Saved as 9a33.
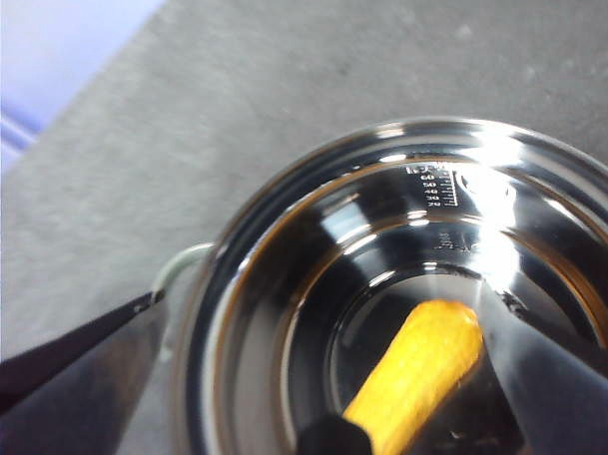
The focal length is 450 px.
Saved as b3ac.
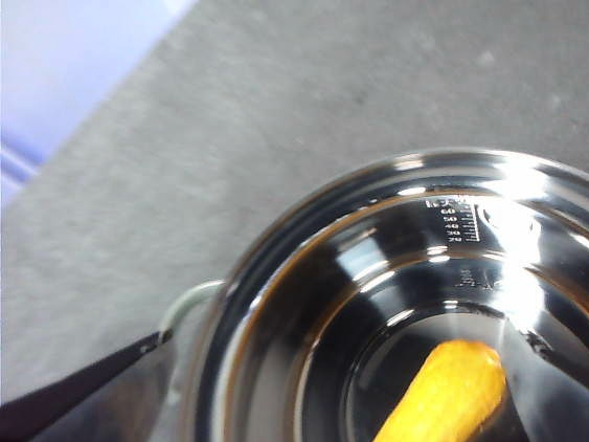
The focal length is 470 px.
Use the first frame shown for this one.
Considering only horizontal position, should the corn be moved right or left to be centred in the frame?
left
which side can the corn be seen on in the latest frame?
right
